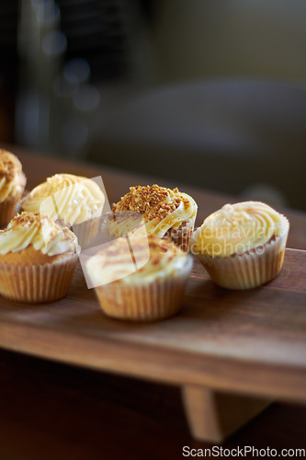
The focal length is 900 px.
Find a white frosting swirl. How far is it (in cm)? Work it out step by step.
Location: (137, 261)
Opposite edges: (86, 267), (189, 256)
Size in the image = √((189 - 86)² + (267 - 256)²) = 104 px
True size ≈ 7.1 cm
Depth = focal length × true size / size in the image = 900 × 7.1 / 104 = 61.4 cm
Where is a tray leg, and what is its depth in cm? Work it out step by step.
Location: (218, 411)
Opposite edges: (186, 412), (270, 403)
Size in the image = √((270 - 186)² + (412 - 403)²) = 84 px
True size ≈ 5.4 cm
Depth = focal length × true size / size in the image = 900 × 5.4 / 84 = 57.9 cm
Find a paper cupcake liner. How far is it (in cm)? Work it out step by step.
Location: (144, 298)
Opposite edges: (100, 305), (184, 291)
Size in the image = √((184 - 100)² + (305 - 291)²) = 85 px
True size ≈ 5.7 cm
Depth = focal length × true size / size in the image = 900 × 5.7 / 85 = 60.4 cm
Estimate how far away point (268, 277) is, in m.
0.660
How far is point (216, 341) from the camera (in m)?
0.558
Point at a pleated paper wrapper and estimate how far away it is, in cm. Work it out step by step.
Location: (247, 265)
Opposite edges: (209, 274), (283, 256)
Size in the image = √((283 - 209)² + (274 - 256)²) = 76 px
True size ≈ 5.5 cm
Depth = focal length × true size / size in the image = 900 × 5.5 / 76 = 65.1 cm
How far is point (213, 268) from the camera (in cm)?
66.3
